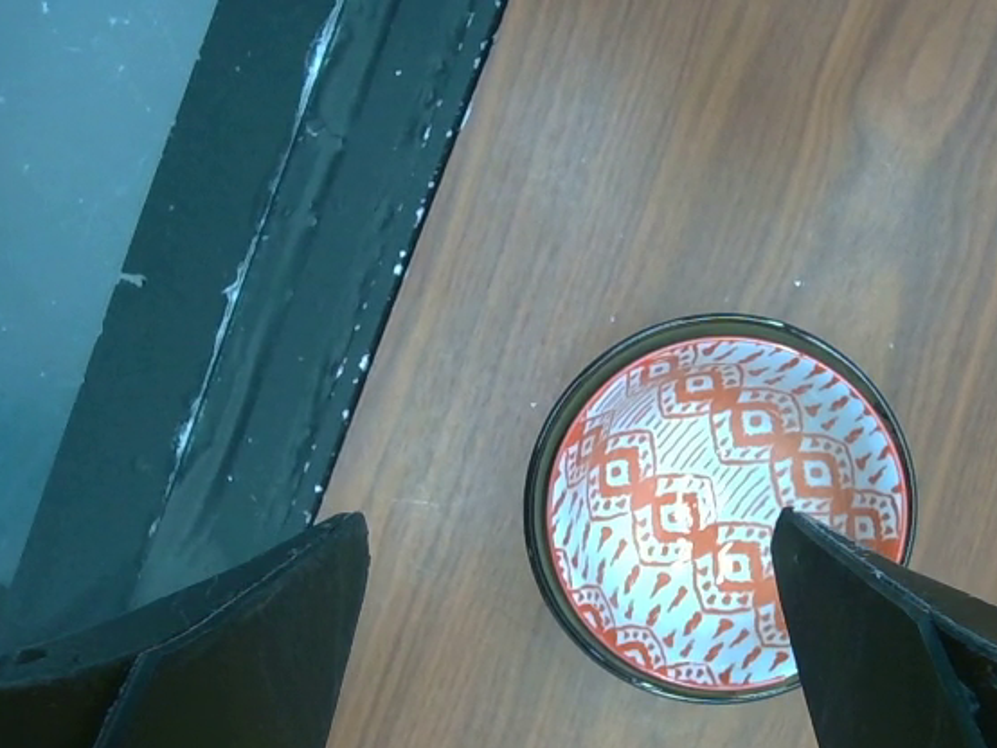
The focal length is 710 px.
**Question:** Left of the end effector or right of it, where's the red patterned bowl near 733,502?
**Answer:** I'm going with right.

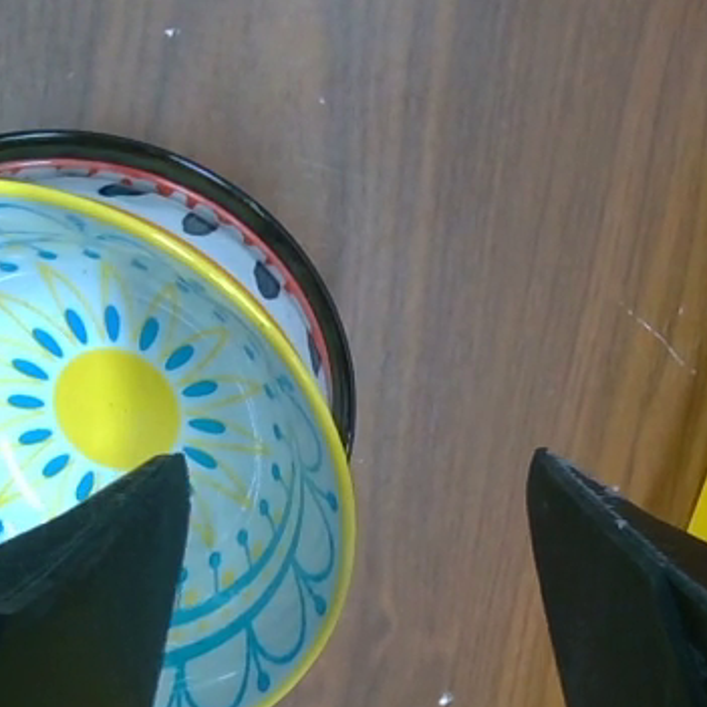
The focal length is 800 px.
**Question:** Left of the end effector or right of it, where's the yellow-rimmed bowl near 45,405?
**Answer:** I'm going with left.

